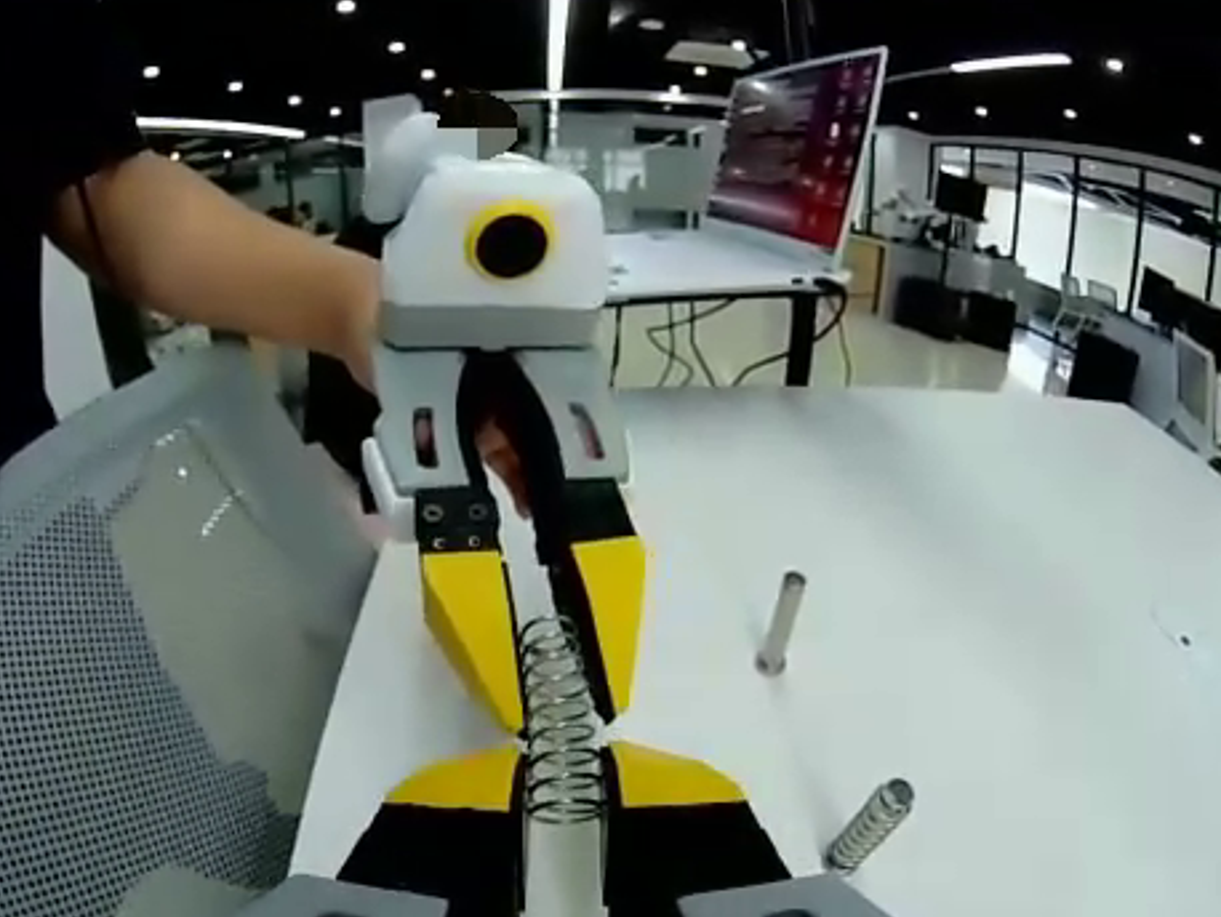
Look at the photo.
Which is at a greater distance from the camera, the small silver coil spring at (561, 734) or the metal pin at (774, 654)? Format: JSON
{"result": "metal pin"}
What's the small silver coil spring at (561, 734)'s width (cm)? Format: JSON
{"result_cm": 1.7}
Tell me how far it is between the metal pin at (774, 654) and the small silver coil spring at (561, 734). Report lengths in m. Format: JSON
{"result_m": 0.178}
